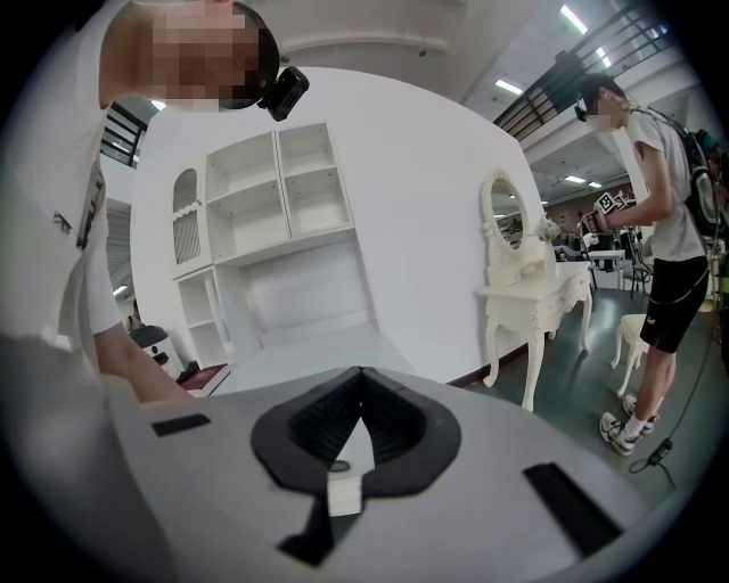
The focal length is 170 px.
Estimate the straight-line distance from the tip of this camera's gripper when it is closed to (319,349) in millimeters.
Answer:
744

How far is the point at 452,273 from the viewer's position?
42.42 inches

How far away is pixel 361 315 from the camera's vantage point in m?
1.024

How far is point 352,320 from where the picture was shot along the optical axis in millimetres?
1017

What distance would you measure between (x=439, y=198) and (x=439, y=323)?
0.847m

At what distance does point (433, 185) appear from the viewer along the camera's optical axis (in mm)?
1017

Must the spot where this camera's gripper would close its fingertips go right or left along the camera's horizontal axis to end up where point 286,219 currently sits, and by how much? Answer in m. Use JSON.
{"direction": "left", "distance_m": 0.341}

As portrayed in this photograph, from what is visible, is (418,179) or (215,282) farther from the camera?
(418,179)

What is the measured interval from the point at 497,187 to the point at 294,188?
58.80 inches

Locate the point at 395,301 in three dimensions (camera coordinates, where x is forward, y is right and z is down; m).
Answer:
(1.038, 0.202, 0.097)

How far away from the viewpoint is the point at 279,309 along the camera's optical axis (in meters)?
0.985

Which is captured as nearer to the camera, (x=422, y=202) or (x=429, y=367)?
(x=422, y=202)

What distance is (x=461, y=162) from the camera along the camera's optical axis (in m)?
1.035

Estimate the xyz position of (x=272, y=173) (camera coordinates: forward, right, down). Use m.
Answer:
(0.900, -0.567, -0.706)

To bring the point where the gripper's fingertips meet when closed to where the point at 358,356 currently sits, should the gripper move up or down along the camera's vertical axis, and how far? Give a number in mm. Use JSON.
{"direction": "down", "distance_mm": 220}

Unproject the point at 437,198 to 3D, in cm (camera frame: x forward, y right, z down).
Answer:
(102.7, 50.3, -58.2)

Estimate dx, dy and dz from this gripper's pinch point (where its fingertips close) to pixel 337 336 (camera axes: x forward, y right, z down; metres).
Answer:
(0.786, -0.127, 0.220)

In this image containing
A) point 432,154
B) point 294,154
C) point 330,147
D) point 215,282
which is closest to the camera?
point 215,282

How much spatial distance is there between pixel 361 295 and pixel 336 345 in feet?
1.209

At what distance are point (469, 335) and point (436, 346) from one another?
0.294m

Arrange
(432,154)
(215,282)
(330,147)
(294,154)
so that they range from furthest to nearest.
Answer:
(432,154) > (294,154) > (330,147) > (215,282)

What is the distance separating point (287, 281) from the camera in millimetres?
983

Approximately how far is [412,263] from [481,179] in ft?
3.067

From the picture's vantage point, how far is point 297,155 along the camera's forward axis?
90.8 centimetres

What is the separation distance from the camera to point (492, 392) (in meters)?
1.035

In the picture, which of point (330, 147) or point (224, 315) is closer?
point (224, 315)

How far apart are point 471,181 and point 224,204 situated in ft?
5.327
